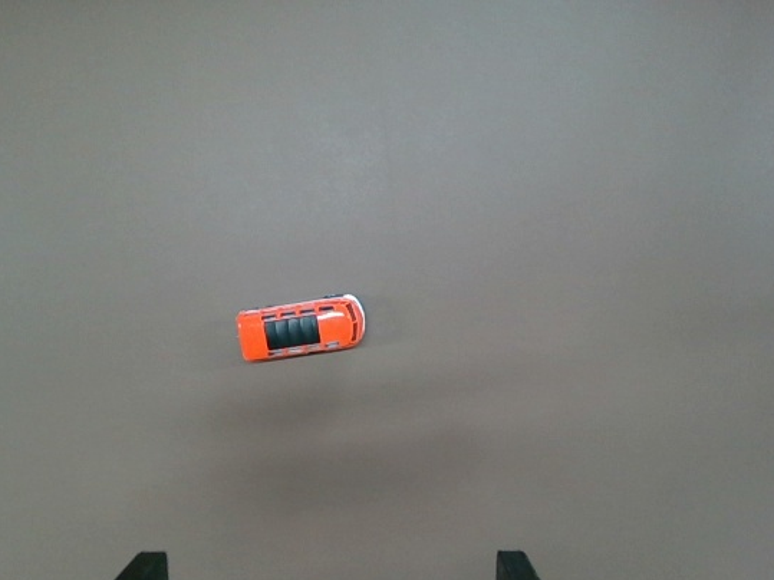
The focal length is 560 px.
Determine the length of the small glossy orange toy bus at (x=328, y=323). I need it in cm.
12.1
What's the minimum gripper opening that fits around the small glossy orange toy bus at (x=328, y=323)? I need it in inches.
1.9
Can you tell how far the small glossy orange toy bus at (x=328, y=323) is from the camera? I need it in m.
0.527
